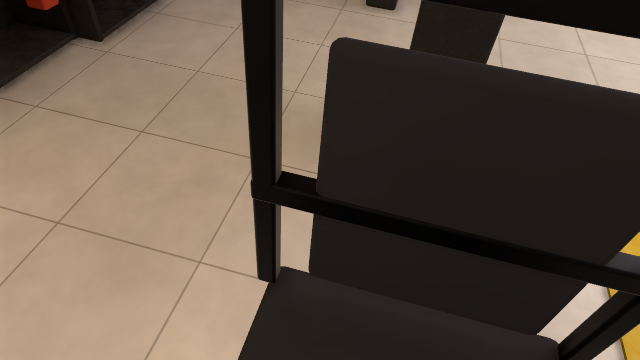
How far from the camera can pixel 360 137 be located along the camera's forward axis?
40.3 cm

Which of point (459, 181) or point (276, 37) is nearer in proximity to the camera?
point (276, 37)

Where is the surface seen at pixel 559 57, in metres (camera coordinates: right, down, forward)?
(1.260, -0.644, 2.212)

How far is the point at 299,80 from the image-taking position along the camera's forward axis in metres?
1.874

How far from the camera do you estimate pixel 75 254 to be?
1170 millimetres

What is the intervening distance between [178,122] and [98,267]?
65.2 cm

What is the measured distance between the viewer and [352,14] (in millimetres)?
2397

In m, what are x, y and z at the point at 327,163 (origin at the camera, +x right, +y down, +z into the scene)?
(0.008, -0.017, 0.437)

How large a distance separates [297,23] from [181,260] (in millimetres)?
1547

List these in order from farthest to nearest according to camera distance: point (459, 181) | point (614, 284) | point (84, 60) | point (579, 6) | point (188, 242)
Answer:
point (84, 60), point (188, 242), point (614, 284), point (459, 181), point (579, 6)

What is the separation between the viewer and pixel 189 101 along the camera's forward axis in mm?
1706

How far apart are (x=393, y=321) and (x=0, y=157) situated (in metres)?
1.452

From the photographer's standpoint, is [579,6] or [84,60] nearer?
[579,6]

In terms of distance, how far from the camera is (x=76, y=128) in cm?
154.0

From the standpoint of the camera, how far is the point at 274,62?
37.1 cm

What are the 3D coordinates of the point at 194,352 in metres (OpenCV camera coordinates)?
(-0.300, 0.413, 1.006)

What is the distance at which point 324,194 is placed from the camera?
471mm

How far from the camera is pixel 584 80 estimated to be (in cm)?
206.1

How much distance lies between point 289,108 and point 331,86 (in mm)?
1371

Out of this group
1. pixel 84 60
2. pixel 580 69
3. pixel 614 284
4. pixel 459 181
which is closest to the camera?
pixel 459 181

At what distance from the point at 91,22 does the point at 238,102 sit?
826mm

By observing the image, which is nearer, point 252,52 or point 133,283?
point 252,52

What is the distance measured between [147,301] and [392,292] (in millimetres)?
770
